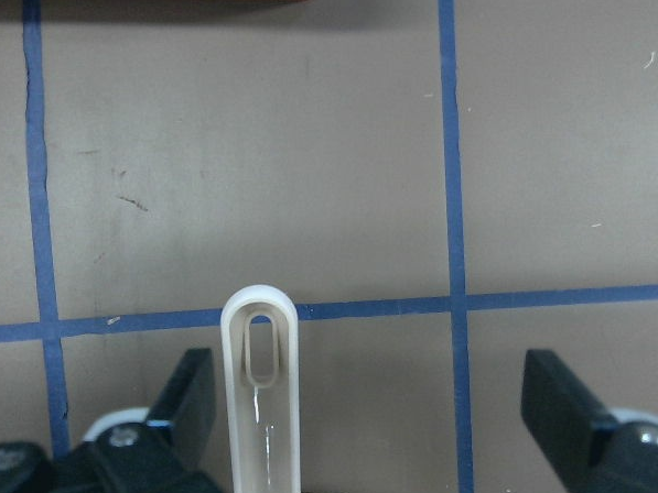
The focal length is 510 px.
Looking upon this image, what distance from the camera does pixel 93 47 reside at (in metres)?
0.282

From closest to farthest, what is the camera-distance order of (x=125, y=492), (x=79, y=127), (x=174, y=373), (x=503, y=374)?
1. (x=125, y=492)
2. (x=174, y=373)
3. (x=79, y=127)
4. (x=503, y=374)

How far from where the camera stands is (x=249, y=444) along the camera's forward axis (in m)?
0.292

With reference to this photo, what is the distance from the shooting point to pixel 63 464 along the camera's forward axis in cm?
9.9

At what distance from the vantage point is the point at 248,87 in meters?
0.290

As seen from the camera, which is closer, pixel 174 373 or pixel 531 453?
pixel 174 373

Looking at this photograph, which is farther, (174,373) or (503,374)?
(503,374)

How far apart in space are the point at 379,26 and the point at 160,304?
20.4 centimetres

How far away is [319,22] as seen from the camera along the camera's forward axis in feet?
0.963

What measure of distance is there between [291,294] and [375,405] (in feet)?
0.268

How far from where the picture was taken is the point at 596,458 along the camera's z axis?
0.108 m

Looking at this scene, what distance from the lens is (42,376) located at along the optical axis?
11.09 inches

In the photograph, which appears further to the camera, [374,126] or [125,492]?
[374,126]

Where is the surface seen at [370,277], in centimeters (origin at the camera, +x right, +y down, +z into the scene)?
(2.4, 1.8, 29.8)

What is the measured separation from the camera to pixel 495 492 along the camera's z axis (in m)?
0.306

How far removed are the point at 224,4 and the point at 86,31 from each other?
0.078 m

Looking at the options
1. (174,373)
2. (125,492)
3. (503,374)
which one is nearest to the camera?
(125,492)

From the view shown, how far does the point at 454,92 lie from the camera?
0.301m

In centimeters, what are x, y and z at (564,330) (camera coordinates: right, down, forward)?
(14.3, 5.1, 30.9)

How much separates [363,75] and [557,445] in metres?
0.231

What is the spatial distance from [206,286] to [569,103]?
242 mm

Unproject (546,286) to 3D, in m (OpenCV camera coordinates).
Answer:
(0.131, 0.024, 0.308)

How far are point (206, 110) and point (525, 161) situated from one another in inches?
7.46
